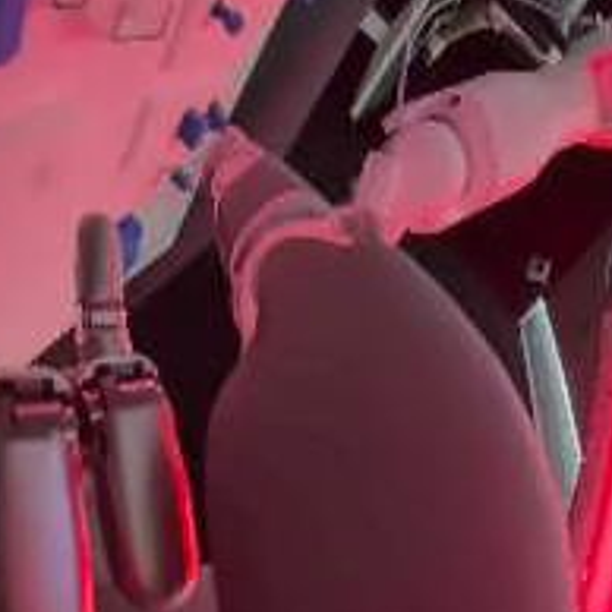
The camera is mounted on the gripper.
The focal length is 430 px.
Which is closer: the spot at pixel [4, 313], the spot at pixel [487, 171]?
Answer: The spot at pixel [4, 313]
Need depth of the spot at pixel [427, 130] from the camera.
Answer: Roughly 42.8 centimetres
Between the spot at pixel [4, 313] and the spot at pixel [487, 171], how far is it?
Answer: Roughly 45.5 centimetres
Depth of the spot at pixel [137, 105] from the viewer?
Answer: Roughly 24.7 centimetres
